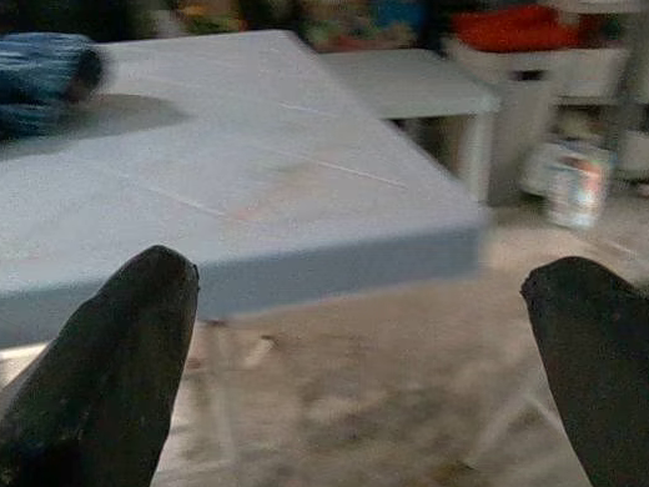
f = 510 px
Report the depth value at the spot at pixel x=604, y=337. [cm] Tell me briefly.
From where the picture was taken, the spot at pixel x=604, y=337 is about 7.5 cm away.
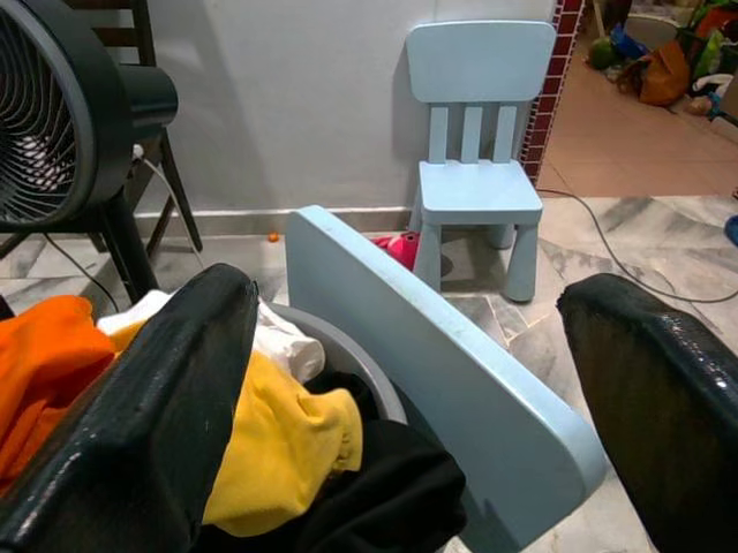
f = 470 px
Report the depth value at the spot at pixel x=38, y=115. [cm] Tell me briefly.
From where the picture was taken, the spot at pixel x=38, y=115 is about 50.4 cm away.
